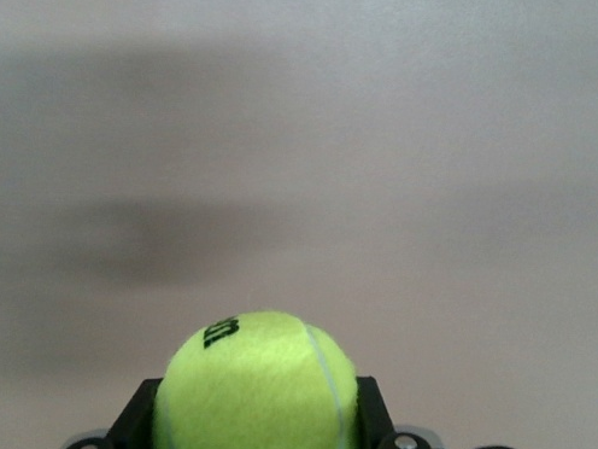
farther-by point (529,279) vs the ball near (258,415) = 0.25m
distance camera to point (103,299) = 0.35m
distance the ball near (258,415) to point (529,279) = 0.32m
point (339,316) minus point (229,380) depth = 0.25m
point (229,380) ↔ point (117,382) distance = 0.30m
nearer to lens (point (117,382) / point (76,190)) = point (76,190)
viewer distance to point (129,264) = 0.34m
point (103,299) ↔ point (129,264) distance = 0.04m
